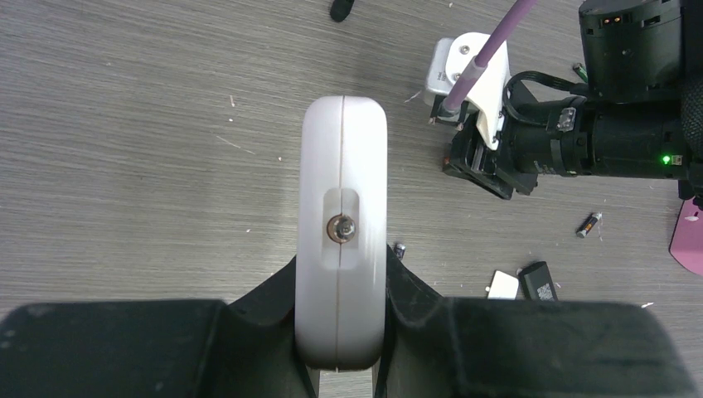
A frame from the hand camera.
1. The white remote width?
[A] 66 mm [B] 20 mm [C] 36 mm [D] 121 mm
B
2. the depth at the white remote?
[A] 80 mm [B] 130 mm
A
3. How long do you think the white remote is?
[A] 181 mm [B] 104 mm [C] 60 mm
C
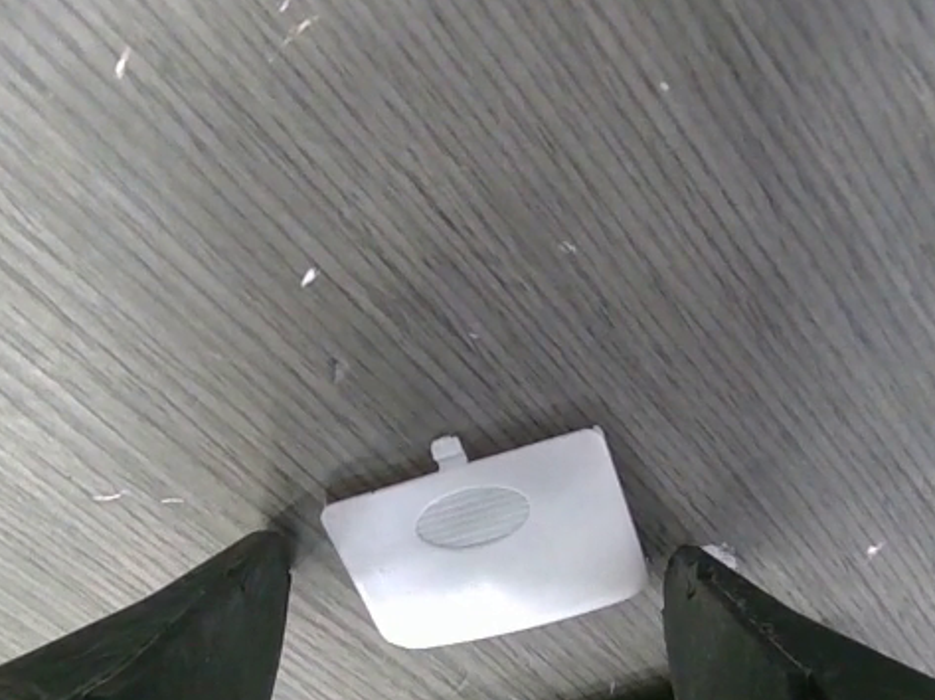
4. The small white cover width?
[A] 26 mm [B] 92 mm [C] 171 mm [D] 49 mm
D
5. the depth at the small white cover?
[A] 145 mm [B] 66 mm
A
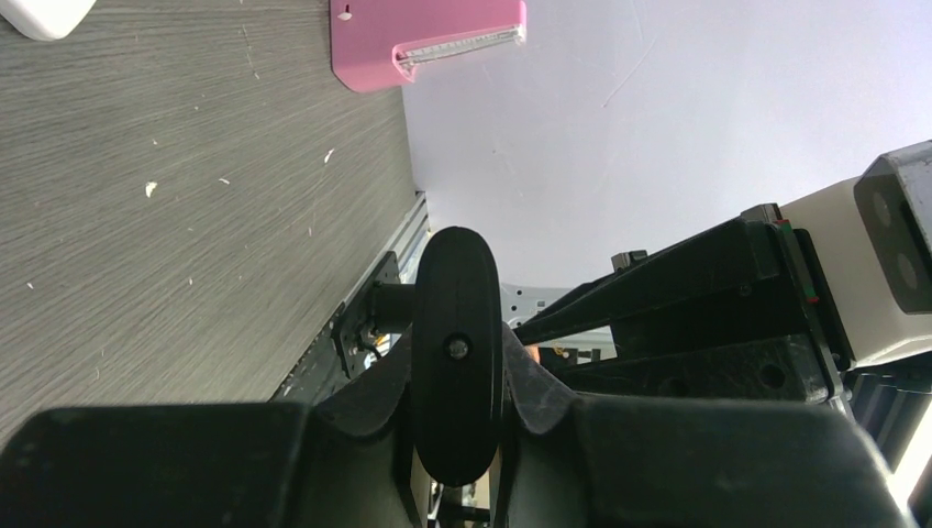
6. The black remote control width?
15 mm
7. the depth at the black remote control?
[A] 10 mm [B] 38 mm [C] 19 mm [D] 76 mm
D
